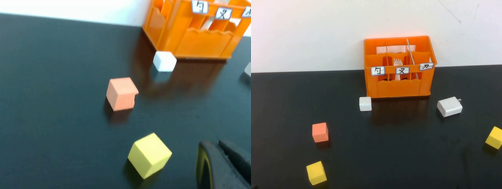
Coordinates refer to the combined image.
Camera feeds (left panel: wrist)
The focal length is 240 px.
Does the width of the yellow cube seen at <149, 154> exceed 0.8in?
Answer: Yep.
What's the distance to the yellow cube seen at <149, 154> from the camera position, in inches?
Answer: 11.6in.
